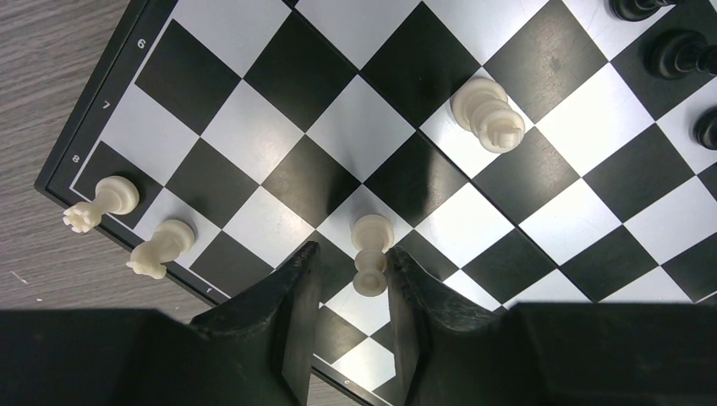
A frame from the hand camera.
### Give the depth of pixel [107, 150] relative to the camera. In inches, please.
I'd estimate 6.2 inches.

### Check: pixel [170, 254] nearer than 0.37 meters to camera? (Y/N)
Y.

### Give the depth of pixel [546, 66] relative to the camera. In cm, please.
About 13.1 centimeters from the camera.

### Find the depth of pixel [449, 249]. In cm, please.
Around 16.8 centimeters.

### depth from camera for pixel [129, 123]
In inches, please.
Around 6.0 inches.

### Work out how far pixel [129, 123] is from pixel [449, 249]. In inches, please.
5.8 inches

